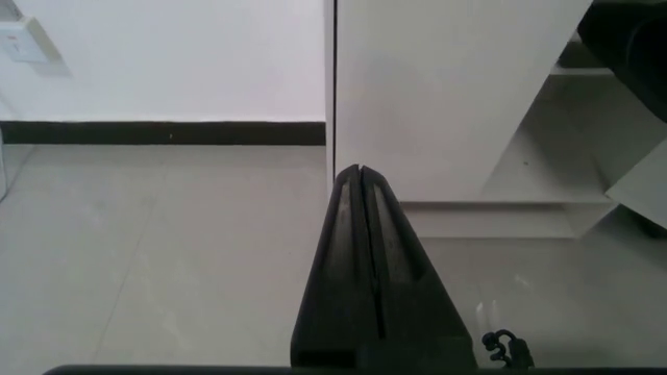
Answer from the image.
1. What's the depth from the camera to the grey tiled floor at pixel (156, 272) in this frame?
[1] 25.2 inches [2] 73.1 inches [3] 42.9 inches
1
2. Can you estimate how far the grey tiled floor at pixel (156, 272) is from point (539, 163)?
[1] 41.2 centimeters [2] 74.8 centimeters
2
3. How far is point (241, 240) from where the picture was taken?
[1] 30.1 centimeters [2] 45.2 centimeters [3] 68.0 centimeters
3
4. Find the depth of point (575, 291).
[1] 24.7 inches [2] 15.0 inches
1
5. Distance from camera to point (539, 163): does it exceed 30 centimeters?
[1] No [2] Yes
2
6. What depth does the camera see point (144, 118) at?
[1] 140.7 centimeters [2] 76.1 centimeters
2
